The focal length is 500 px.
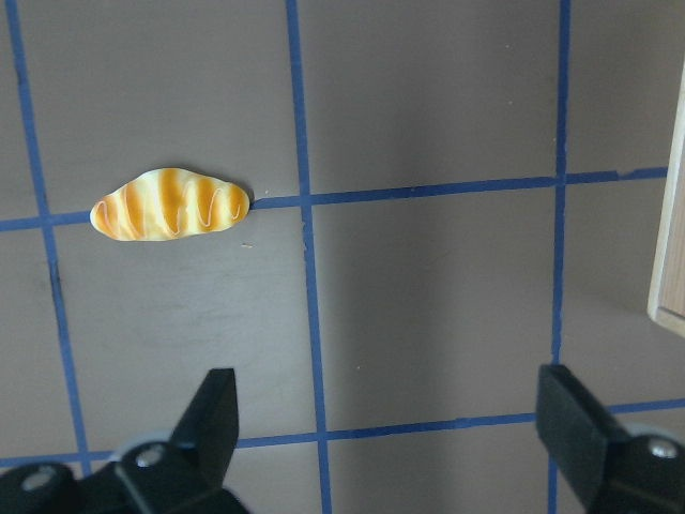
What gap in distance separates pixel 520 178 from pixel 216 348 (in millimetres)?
333

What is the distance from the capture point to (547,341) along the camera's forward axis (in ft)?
1.64

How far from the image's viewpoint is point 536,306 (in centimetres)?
49.3

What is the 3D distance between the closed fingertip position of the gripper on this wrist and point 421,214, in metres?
0.33

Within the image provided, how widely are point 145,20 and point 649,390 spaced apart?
0.60m

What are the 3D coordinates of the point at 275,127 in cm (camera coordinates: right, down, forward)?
(-6.8, -11.5, 45.1)

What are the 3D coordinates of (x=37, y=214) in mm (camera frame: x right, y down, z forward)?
(-287, -37, 458)

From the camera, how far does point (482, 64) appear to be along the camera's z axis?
447 mm

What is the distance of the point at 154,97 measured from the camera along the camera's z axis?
1.450 feet

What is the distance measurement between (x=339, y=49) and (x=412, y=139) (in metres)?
0.10

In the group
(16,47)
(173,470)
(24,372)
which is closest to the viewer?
(173,470)

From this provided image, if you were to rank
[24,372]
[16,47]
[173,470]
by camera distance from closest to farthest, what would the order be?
[173,470], [16,47], [24,372]

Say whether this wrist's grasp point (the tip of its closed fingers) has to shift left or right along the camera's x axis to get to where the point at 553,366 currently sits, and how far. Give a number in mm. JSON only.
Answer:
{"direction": "right", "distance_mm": 45}

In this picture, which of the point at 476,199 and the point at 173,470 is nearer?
the point at 173,470

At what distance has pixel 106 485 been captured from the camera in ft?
0.32

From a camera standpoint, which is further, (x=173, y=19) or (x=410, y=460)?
(x=410, y=460)

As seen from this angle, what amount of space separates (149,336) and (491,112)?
1.265 feet

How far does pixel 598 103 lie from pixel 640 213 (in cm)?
11.4

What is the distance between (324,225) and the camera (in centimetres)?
47.0

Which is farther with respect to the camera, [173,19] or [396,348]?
[396,348]

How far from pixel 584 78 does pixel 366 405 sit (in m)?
0.37

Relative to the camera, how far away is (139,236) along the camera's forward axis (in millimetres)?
439

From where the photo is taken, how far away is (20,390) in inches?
19.30

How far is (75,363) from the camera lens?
487 mm

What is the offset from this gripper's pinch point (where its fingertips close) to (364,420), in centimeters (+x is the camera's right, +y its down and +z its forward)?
(0.2, 12.9, 35.1)

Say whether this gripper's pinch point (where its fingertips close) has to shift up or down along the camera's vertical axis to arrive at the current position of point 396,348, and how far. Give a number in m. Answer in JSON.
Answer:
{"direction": "down", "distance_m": 0.054}

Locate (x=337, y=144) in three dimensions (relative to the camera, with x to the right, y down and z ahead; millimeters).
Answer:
(-13, -101, 456)
